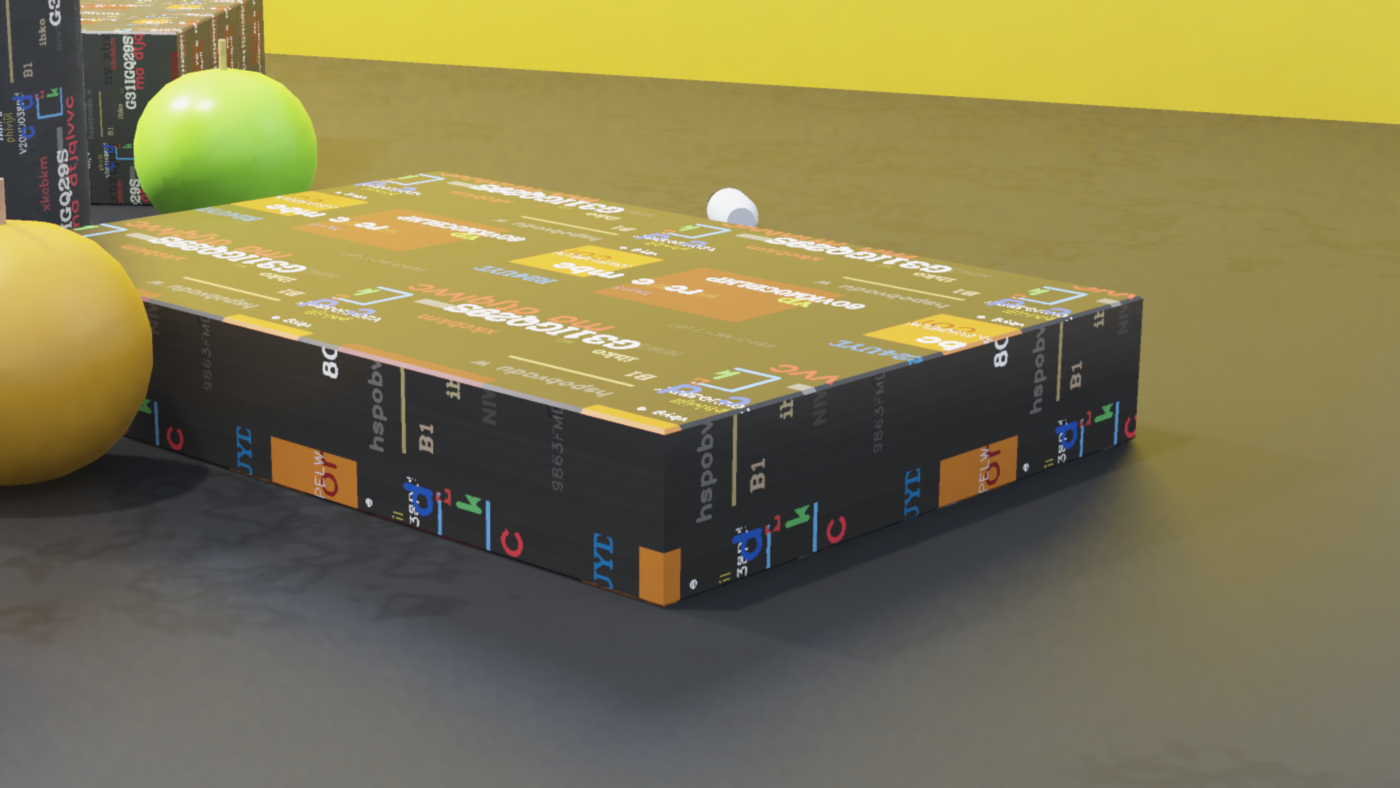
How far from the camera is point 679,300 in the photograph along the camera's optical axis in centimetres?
59.3

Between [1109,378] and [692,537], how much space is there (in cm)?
14.9

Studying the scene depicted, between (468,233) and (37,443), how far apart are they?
16.0 cm

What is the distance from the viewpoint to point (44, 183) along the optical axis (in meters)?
0.737

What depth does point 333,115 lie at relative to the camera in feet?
3.687

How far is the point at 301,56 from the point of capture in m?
1.329

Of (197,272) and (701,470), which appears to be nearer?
(701,470)

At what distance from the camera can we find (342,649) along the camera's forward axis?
1.531 feet

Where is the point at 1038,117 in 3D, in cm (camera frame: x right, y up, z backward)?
(15.5, 12.7, -114.2)

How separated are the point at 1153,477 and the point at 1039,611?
102 millimetres

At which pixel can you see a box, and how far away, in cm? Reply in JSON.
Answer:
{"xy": [609, 373], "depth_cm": 52.4}

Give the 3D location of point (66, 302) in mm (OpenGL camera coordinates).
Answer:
(-138, 20, -542)

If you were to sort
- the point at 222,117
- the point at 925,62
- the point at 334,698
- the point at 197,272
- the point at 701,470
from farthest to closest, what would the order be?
the point at 925,62 → the point at 222,117 → the point at 197,272 → the point at 701,470 → the point at 334,698

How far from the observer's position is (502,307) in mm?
583

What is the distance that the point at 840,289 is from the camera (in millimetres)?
607

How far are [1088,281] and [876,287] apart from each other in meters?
0.202

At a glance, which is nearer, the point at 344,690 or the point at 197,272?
the point at 344,690

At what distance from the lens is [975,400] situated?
558 millimetres
